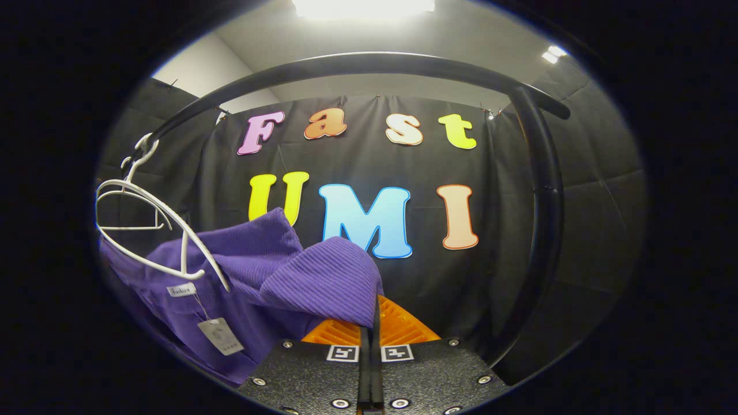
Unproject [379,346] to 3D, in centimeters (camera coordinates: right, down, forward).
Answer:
(0.4, 7.7, 6.9)

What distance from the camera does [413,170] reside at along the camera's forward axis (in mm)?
752

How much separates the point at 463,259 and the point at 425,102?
0.981 m

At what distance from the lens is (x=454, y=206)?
0.701 metres

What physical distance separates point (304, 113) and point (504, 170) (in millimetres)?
1115

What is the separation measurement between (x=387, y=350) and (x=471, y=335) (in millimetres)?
922

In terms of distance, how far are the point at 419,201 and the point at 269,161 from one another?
749 mm

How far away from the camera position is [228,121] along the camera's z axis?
907 millimetres

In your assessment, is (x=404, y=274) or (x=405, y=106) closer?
(x=404, y=274)

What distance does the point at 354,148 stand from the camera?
0.794m

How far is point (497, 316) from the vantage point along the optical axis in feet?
1.703

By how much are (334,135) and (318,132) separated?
0.307 ft

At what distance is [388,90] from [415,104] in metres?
1.557

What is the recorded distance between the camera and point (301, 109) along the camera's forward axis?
0.889m

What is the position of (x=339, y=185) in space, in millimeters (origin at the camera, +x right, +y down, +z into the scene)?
(-127, -123, 742)

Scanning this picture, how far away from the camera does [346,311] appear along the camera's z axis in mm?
96

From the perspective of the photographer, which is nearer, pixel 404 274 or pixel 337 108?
pixel 404 274

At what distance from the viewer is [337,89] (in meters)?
1.973

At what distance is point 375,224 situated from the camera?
0.689 meters

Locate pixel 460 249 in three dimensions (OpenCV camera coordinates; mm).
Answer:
(364, 173, 664)
